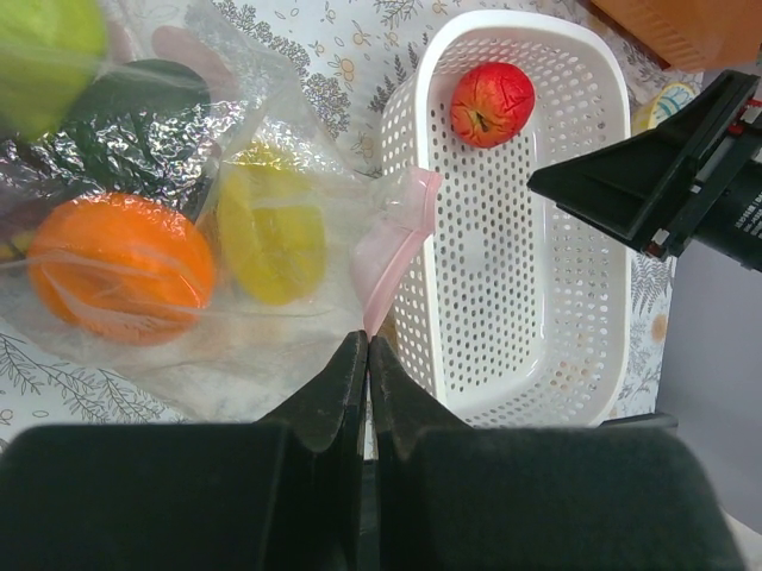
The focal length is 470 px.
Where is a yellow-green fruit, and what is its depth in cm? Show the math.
Pixel: (270, 228)
Edges: (219, 233), (321, 218)
Size in the image = sqrt((321 - 219)^2 + (233 - 218)^2) = 103 px
Physical size ≈ 6.2 cm
Depth = focal length * physical size / size in the image = 470 * 6.2 / 103 = 28.3 cm
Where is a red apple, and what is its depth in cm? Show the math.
Pixel: (493, 98)
Edges: (463, 76), (518, 131)
Size in the image = sqrt((518 - 463)^2 + (131 - 76)^2) = 78 px
Physical size ≈ 6.2 cm
Depth = focal length * physical size / size in the image = 470 * 6.2 / 78 = 37.4 cm
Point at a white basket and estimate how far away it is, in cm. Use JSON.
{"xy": [512, 306], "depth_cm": 48.0}
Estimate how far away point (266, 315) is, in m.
0.329
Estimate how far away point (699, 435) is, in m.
0.675
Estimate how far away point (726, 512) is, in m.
0.644
